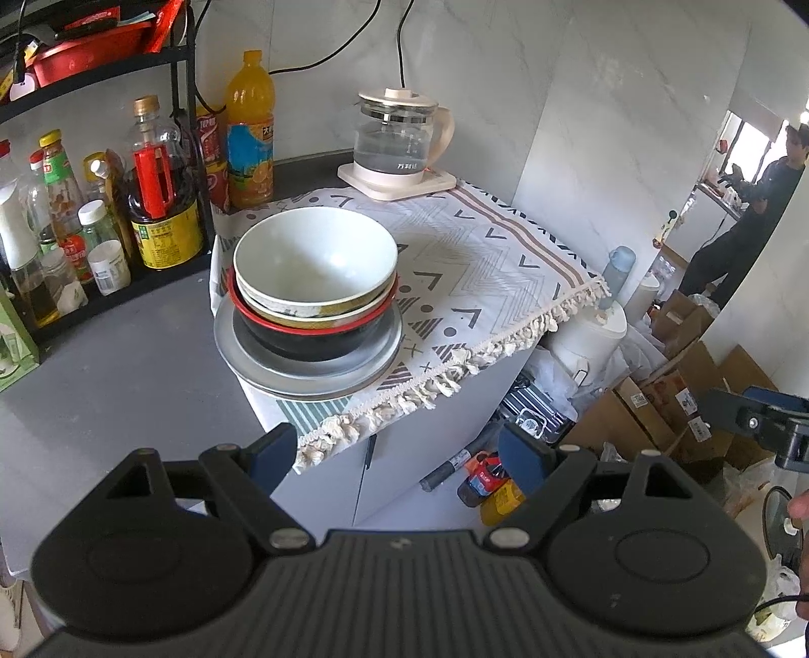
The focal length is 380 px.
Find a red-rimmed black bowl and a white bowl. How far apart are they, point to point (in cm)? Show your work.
Red-rimmed black bowl: at (287, 341), depth ~ 32.7 cm
White bowl: at (304, 261), depth ~ 39.9 cm
Difference in the image plane ~ 8.7 cm
Depth difference = 39.9 - 32.7 = 7.2 cm
Distance = sqrt(difference in the image plane**2 + depth difference**2) = sqrt(8.7**2 + 7.2**2) = 11.3 cm
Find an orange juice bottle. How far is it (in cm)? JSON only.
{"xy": [251, 90], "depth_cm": 46.6}
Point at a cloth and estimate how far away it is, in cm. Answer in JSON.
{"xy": [487, 279], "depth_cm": 57.6}
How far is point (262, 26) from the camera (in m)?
0.446
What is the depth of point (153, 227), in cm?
40.0
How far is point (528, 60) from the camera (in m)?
0.877
